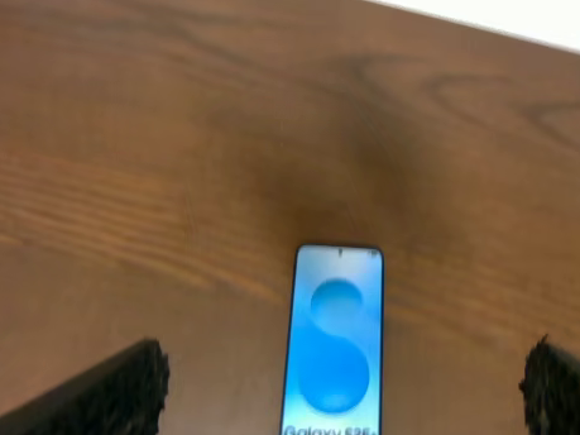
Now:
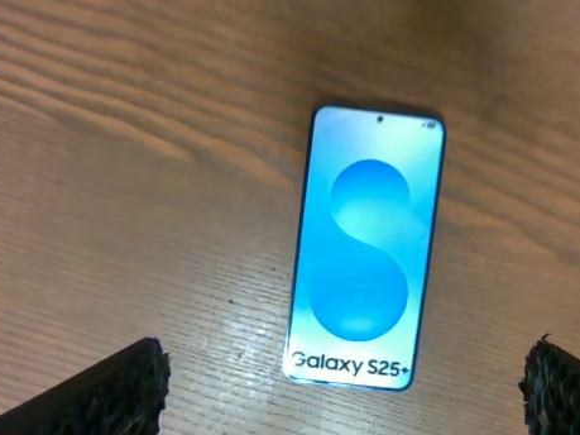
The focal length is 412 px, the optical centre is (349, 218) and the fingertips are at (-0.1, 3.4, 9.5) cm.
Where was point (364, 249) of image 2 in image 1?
[337, 342]
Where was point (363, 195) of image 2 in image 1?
[332, 304]
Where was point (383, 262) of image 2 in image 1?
[350, 351]
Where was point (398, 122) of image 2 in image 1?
[352, 253]
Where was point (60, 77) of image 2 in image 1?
[127, 237]
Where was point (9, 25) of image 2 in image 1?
[99, 207]
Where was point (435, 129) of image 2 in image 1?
[376, 256]
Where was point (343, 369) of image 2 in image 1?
out of view
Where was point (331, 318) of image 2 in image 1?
[315, 396]
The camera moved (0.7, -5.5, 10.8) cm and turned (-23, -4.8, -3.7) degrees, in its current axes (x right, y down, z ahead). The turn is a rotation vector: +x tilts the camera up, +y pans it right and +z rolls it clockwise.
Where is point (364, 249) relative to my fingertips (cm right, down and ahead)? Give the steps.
Same point in image 1: (337, 342)
Lens distortion: small
With the camera's turn undone = (337, 342) rotated by (23, 4.8, 3.7) degrees = (369, 173)
Shift in y = 173 - 249 = -76 px
Pixels from centre = 173 - 218 = -45 px
Depth = (focal length * move down - pixels from centre * move ahead) / shift = (412 * (-5.5) - (-45) * 10.8) / (-76) = (-2266 - (-486)) / (-76) = -1780 / (-76) = 23.4 cm
Right of the camera = (x - centre x) * depth / focal length = (364 - 349) * 23.4 / 412 = 0.9 cm
Down from the camera = (y - centre y) * depth / focal length = (249 - 218) * 23.4 / 412 = 1.8 cm
From the fingertips = (right, down, depth) - fingertips = (0.9, 1.8, 23.4) - (-0.1, 3.4, 9.5) = (1.0, -1.6, 13.9) cm
Between the fingers? no
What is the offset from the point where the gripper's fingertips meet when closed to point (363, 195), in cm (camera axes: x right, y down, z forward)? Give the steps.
Same point in image 1: (332, 304)
Lens distortion: small
With the camera's turn undone = (332, 304) rotated by (23, 4.8, 3.7) degrees = (367, 136)
Shift in y = 136 - 195 = -59 px
Pixels from centre = 136 - 218 = -82 px
Depth = (focal length * move down - pixels from centre * move ahead) / shift = (412 * (-5.5) - (-82) * 10.8) / (-59) = (-2266 - (-885.6)) / (-59) = -1380.4 / (-59) = 23.4 cm
Right of the camera = (x - centre x) * depth / focal length = (363 - 349) * 23.4 / 412 = 0.8 cm
Down from the camera = (y - centre y) * depth / focal length = (195 - 218) * 23.4 / 412 = -1.3 cm
From the fingertips = (right, down, depth) - fingertips = (0.8, -1.3, 23.4) - (-0.1, 3.4, 9.5) = (0.9, -4.7, 13.9) cm
Between the fingers? no
